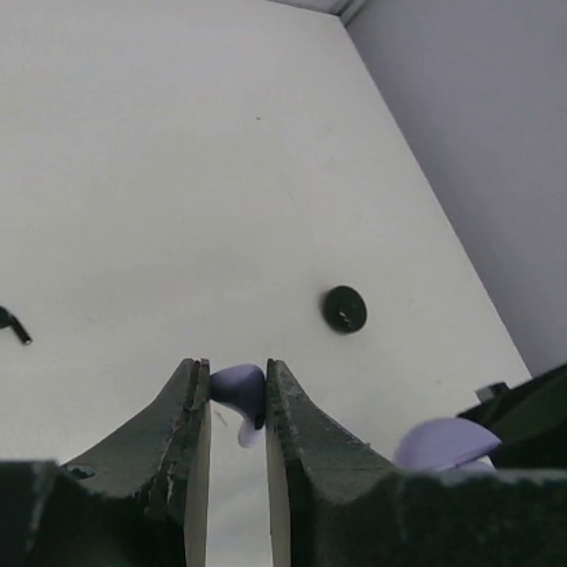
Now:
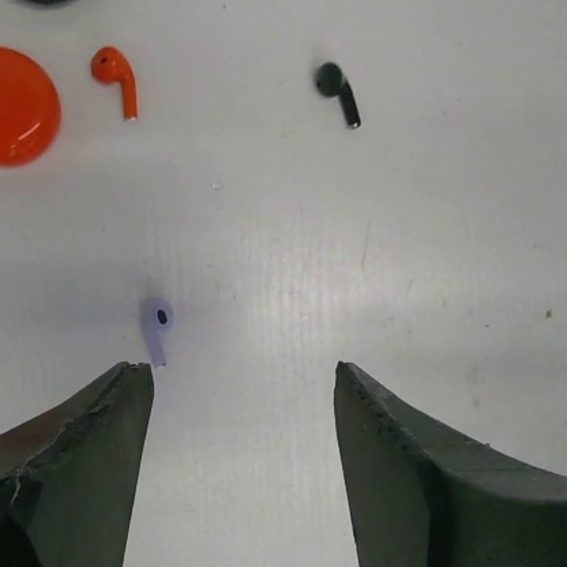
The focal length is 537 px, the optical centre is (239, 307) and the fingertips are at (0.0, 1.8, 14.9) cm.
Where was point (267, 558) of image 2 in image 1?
out of view
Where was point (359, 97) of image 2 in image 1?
[26, 323]
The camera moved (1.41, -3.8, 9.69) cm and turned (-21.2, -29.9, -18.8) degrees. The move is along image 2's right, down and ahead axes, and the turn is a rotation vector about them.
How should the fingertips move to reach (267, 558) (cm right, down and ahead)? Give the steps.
Match in image 1: out of view, so can't triangulate
Depth by eye ≈ 27.1 cm
Right of the camera = (x - centre x) * depth / focal length = (267 - 239) * 27.1 / 537 = 1.4 cm
Down from the camera = (y - centre y) * depth / focal length = (558 - 307) * 27.1 / 537 = 12.7 cm
From the fingertips = (right, down, depth) - fingertips = (1.4, 12.7, 27.1) - (0.0, 1.8, 14.9) = (1.4, 10.9, 12.2) cm
Between the fingers? no
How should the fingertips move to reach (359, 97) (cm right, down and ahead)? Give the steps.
Match in image 1: (26, 323)
Lens distortion: small
Corrected for the turn = (26, 323) rotated by (21.2, 29.9, 18.8) degrees = (351, 96)
Parallax in x = 351 - 359 = -8 px, too small to triangulate
Depth by eye ≈ 25.7 cm
Right of the camera ≈ 5.8 cm
Down from the camera ≈ -10.2 cm
From the fingertips = (right, down, depth) - fingertips = (5.8, -10.2, 25.7) - (0.0, 1.8, 14.9) = (5.8, -12.0, 10.8) cm
Between the fingers? no
